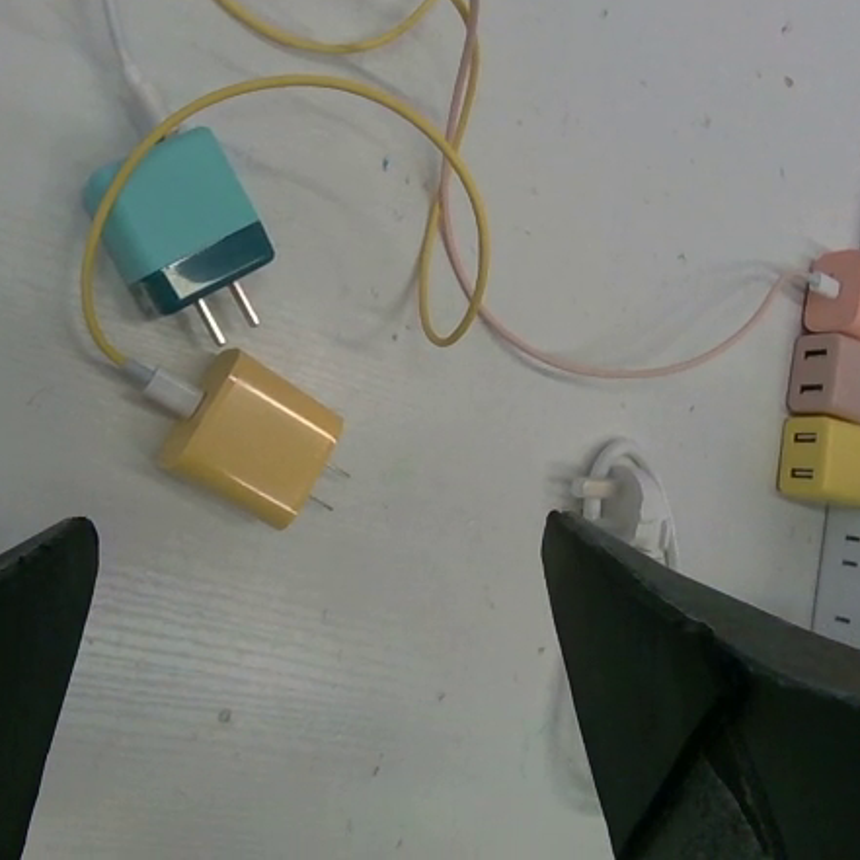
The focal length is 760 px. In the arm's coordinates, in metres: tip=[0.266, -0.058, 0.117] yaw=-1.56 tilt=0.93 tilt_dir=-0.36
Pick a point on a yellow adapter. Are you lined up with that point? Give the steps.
Yellow adapter: pixel (258, 441)
Going straight down, the gripper lands at: (206, 481)
Gap right in the image ≈ 0.015 m
Gap up in the image ≈ 0.012 m
Image right, in the arm's axes = (cos(yaw), sin(yaw)) = (cos(-1.56), sin(-1.56)) = (0.011, -1.000)
Image up, in the arm's axes = (-sin(yaw), cos(yaw)) = (1.000, 0.011)
Move = gap right × image right + gap up × image up = 0.015 × (0.011, -1.000) + 0.012 × (1.000, 0.011) = (0.012, -0.015) m
Target = tip + move = (0.266, -0.058) + (0.012, -0.015) = (0.278, -0.073) m
Length of the move = √(0.012² + (-0.015)²) = 0.019 m
Lined up (within 0.02 m)? 0.019 < 0.02, so yes
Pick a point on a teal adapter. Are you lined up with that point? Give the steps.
Teal adapter: pixel (184, 231)
Going straight down, the gripper lands at: (206, 481)
Gap right in the image ≈ -0.007 m
Gap up in the image ≈ 0.073 m
Image right, in the arm's axes = (cos(yaw), sin(yaw)) = (cos(-1.56), sin(-1.56)) = (0.011, -1.000)
Image up, in the arm's axes = (-sin(yaw), cos(yaw)) = (1.000, 0.011)
Move = gap right × image right + gap up × image up = -0.007 × (0.011, -1.000) + 0.073 × (1.000, 0.011) = (0.073, 0.008) m
Target = tip + move = (0.266, -0.058) + (0.073, 0.008) = (0.339, -0.050) m
Length of the move = √(0.073² + 0.008²) = 0.073 m
Lined up (within 0.02 m)? 0.073 ≥ 0.02, so no
